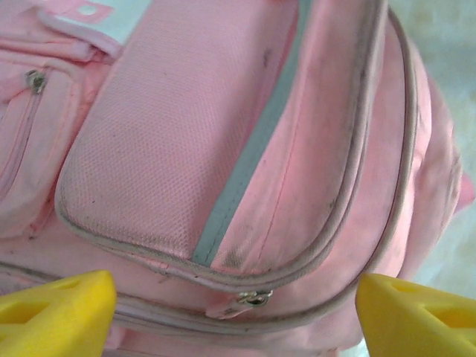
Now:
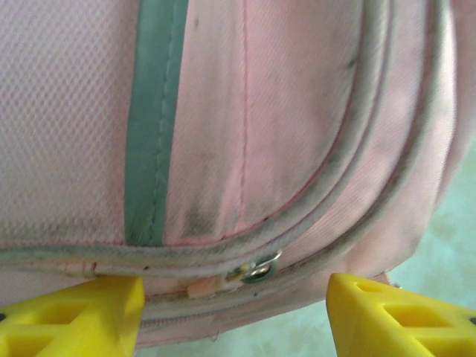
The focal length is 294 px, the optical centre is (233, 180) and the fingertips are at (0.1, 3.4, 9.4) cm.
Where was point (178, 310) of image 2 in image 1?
[192, 323]
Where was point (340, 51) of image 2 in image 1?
[328, 197]
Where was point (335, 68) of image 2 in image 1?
[324, 204]
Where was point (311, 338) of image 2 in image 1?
out of view
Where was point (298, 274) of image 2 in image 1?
[279, 324]
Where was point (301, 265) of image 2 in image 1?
[282, 318]
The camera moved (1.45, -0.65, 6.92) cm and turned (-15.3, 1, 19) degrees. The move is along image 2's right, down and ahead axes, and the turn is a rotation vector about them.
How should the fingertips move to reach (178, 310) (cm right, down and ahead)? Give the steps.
Same point in image 1: (192, 323)
Lens distortion: small
With the camera's turn undone = (192, 323) rotated by (15.3, -1, -19) degrees = (223, 242)
Shift in y = 242 - 310 = -68 px
Pixels from centre = 242 - 180 = 62 px
Depth = (focal length * move down - pixels from centre * move ahead) / shift = (294 * (-0.65) - 62 * 6.92) / (-68) = (-191.1 - 429.04) / (-68) = -620.14 / (-68) = 9.1 cm
Right of the camera = (x - centre x) * depth / focal length = (178 - 233) * 9.1 / 294 = -1.7 cm
Down from the camera = (y - centre y) * depth / focal length = (310 - 180) * 9.1 / 294 = 4.0 cm
From the fingertips = (right, down, depth) - fingertips = (-1.7, 4.0, 9.1) - (0.1, 3.4, 9.4) = (-1.8, 0.6, -0.3) cm
Would the fingertips close on that exact spot? yes
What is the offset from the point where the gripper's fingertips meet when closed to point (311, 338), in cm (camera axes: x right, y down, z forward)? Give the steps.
Same point in image 1: out of view, so can't triangulate
Estimated depth: about 17.6 cm
Right of the camera = (x - centre x) * depth / focal length = (311 - 233) * 17.6 / 294 = 4.7 cm
Down from the camera = (y - centre y) * depth / focal length = (338 - 180) * 17.6 / 294 = 9.5 cm
From the fingertips = (right, down, depth) - fingertips = (4.7, 9.5, 17.6) - (0.1, 3.4, 9.4) = (4.6, 6.1, 8.2) cm
Would the fingertips close on that exact spot? no
